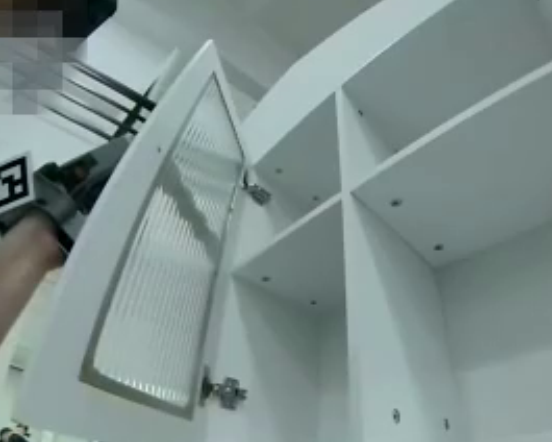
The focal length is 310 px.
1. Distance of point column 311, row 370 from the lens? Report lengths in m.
Estimated at 0.571 metres.
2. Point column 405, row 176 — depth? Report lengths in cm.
Roughly 37.3 centimetres.
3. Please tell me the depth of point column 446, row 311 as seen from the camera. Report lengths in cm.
Maybe 44.2 centimetres.
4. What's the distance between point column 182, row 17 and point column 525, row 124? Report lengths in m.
Around 4.016 metres.
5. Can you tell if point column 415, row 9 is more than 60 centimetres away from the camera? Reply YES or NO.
YES
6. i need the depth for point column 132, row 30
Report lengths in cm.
It's roughly 331.0 centimetres from the lens.
